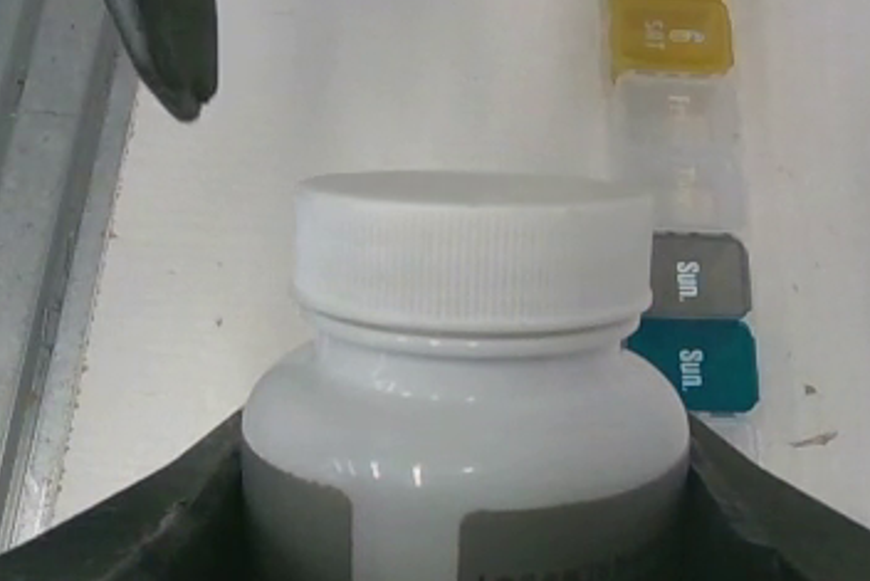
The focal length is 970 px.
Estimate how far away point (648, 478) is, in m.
0.10
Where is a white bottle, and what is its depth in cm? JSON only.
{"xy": [465, 458], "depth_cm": 9.0}
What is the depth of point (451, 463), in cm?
8.9
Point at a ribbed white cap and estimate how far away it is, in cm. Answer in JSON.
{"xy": [416, 253], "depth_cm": 8.9}
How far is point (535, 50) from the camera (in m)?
0.34
